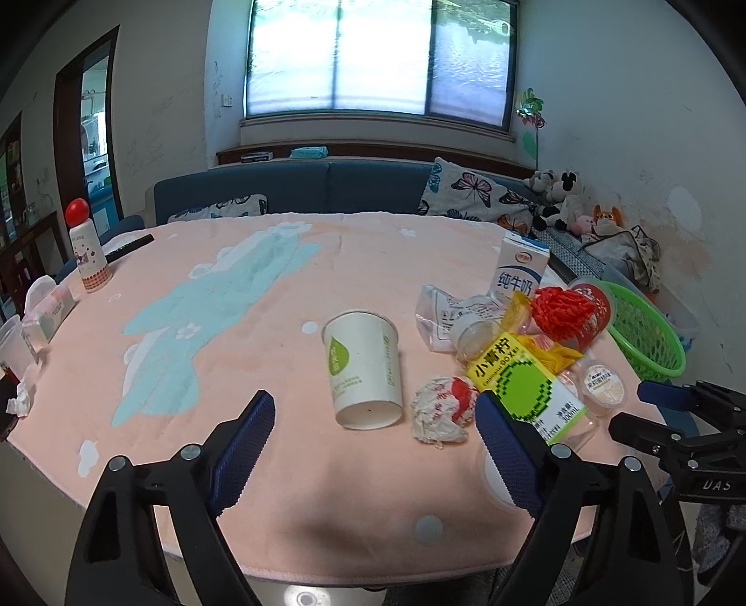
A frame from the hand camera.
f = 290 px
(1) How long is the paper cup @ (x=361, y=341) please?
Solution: around 3.9 inches
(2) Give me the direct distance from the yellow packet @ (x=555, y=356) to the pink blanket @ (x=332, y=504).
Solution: around 9.5 inches
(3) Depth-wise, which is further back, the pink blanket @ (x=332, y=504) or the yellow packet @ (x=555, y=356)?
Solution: the yellow packet
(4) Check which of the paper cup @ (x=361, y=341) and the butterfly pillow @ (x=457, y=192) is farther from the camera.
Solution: the butterfly pillow
